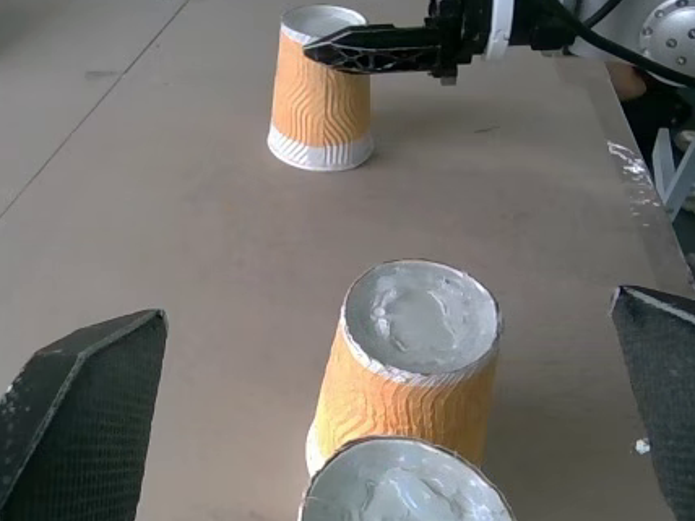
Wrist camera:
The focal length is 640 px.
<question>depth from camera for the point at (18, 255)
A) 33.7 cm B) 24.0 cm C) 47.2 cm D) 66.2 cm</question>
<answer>A</answer>
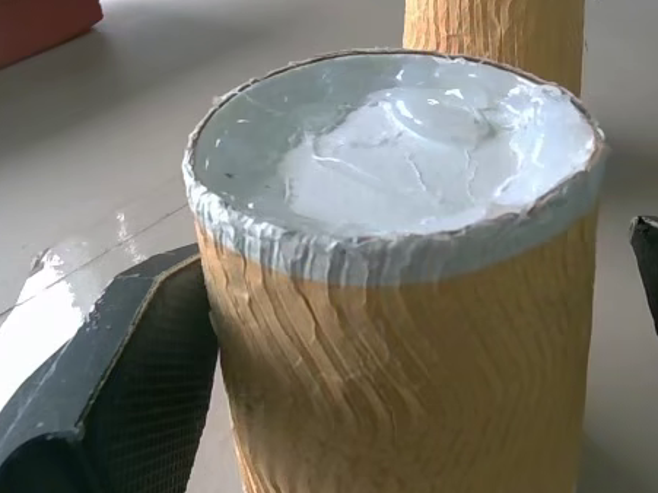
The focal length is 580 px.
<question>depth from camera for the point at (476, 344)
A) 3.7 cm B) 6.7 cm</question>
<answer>B</answer>
